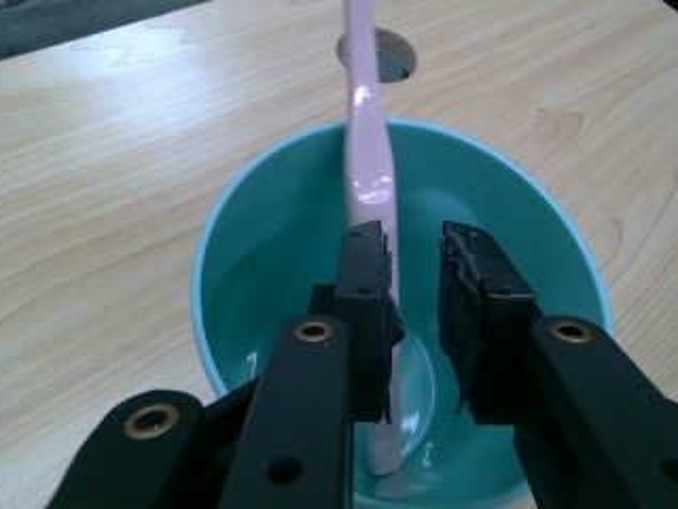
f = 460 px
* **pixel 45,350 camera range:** 0.176 metres.
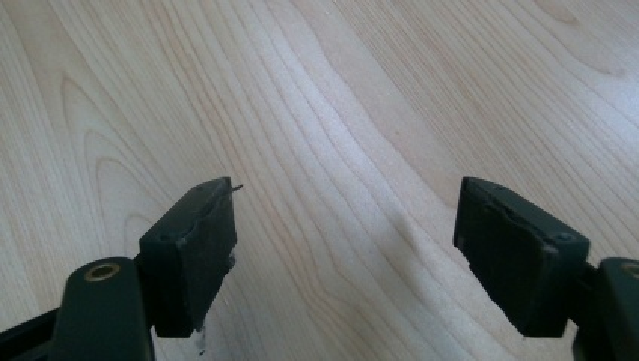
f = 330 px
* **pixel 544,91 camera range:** 0.153 metres.
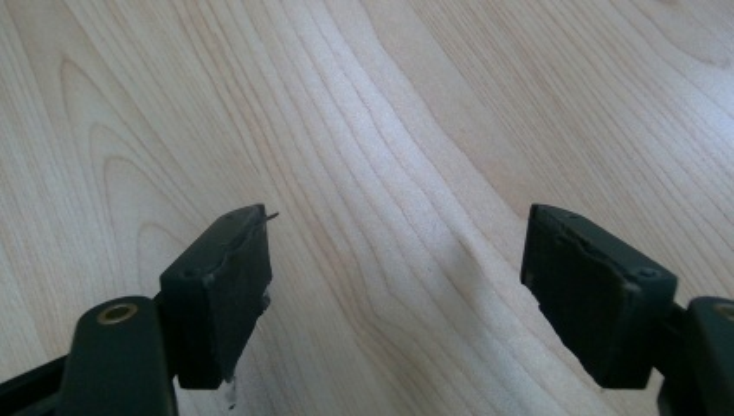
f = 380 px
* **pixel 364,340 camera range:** 0.128 metres.
